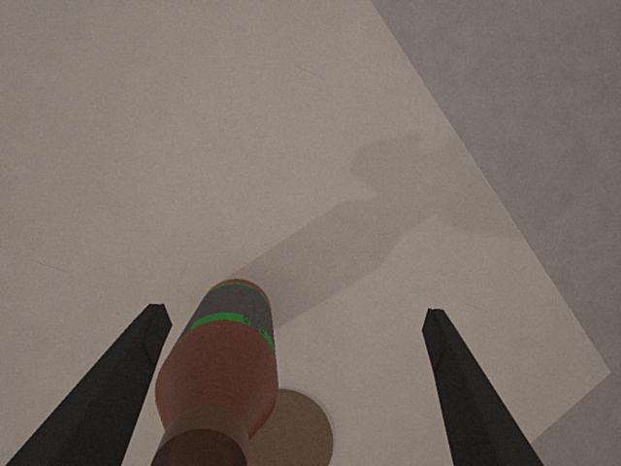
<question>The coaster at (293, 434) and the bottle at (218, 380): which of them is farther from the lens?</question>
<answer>coaster</answer>
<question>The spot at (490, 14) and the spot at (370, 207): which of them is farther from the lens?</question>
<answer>spot at (490, 14)</answer>
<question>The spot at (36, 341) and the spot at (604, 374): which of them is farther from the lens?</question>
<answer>spot at (604, 374)</answer>
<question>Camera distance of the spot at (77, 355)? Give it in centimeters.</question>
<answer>25.2</answer>
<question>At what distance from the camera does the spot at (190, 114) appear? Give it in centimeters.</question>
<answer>24.9</answer>
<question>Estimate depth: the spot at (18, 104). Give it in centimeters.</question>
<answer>23.3</answer>
